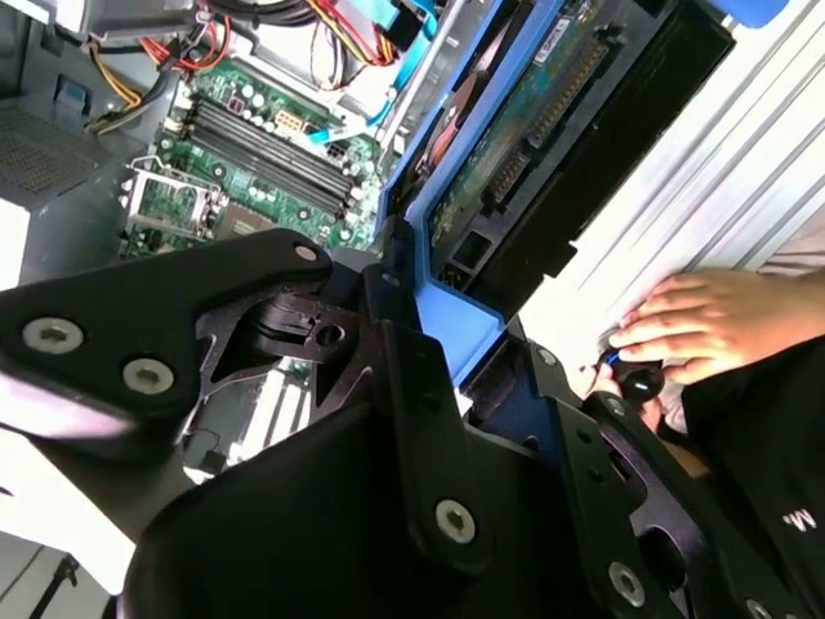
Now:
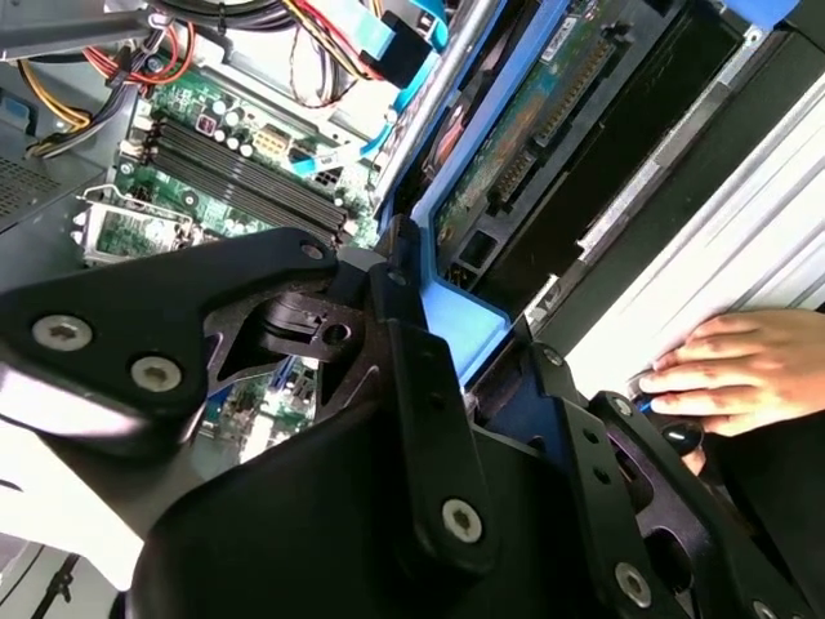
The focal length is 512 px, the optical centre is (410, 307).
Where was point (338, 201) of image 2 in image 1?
[345, 171]
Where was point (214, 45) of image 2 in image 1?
[245, 40]
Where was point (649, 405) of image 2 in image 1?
[617, 356]
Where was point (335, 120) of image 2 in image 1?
[343, 103]
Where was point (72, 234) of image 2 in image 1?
[120, 198]
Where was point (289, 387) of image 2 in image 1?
hidden
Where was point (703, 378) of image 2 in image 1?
[661, 328]
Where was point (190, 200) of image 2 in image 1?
[219, 171]
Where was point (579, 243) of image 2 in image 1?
moved
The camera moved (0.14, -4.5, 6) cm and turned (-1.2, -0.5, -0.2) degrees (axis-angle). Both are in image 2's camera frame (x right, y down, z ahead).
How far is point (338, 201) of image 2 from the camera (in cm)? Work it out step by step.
Same point in image 1: (345, 171)
Lens distortion: small
With the camera's turn undone = (345, 171) rotated by (1.2, 0.5, 0.2) degrees = (350, 159)
Shift in y = 159 − 201 = -42 px
Pixels from centre = 159 − 307 = -148 px
Depth = (focal length × move down − pixels from centre × move ahead) ÷ shift = (512 × (-4.5) − (-148) × 6) ÷ (-42) = (-2304 − (-888)) ÷ (-42) = -1416 ÷ (-42) = 33.7 cm
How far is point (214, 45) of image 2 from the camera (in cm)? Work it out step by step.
Same point in image 1: (245, 40)
Lens distortion: small
With the camera's turn undone = (245, 40) rotated by (1.2, 0.5, 0.2) degrees = (249, 26)
Shift in x = 249 − 214 = 35 px
Pixels from centre = 249 − 410 = -161 px
Depth = (focal length × move right − pixels from centre × move ahead) ÷ shift = (512 × 0.14 − (-161) × 6) ÷ 35 = (71.68 − (-966)) ÷ 35 = 1037.68 ÷ 35 = 29.6 cm
